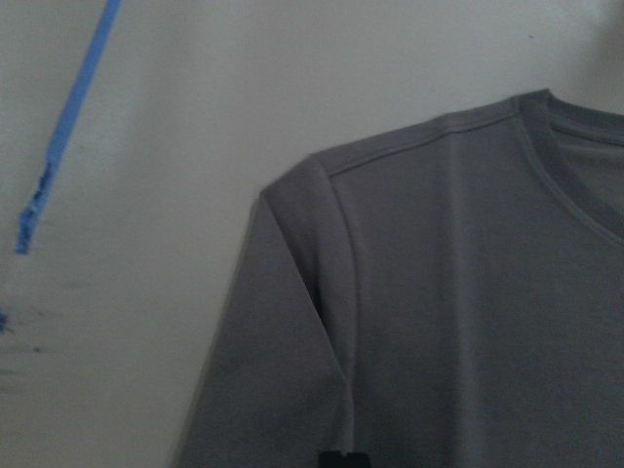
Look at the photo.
- checking depth order, point column 460, row 96 or the sleeve at column 284, row 341 nearer the camera?
A: point column 460, row 96
B: the sleeve at column 284, row 341
- B
- How distant is point column 71, row 392 from the sleeve at column 284, row 341?
A: 2.2 in
B: 3.9 in
C: 13.1 in
D: 7.2 in
- B
- Give me the depth of point column 71, row 392.
A: 8.2 in
B: 15.3 in
C: 2.4 in
D: 4.4 in
- A
- Let me know the depth of point column 427, row 35.
A: 24.1 in
B: 95.6 in
C: 12.1 in
D: 48.0 in
- C
- Now find how far point column 445, row 156 is from point column 199, row 115.
A: 5.8 in
B: 8.3 in
- A
- I need to know which of point column 199, row 115 and point column 73, row 388 is farther from the camera.
A: point column 199, row 115
B: point column 73, row 388
- A
- I want the depth gap: how far behind point column 483, row 387 is point column 445, row 156?
A: 7.1 in
B: 3.8 in
C: 2.0 in
D: 13.4 in
- C
- How far apart are point column 73, row 388 and point column 483, row 387 in real space, point to point?
A: 4.2 in
B: 7.6 in
- B
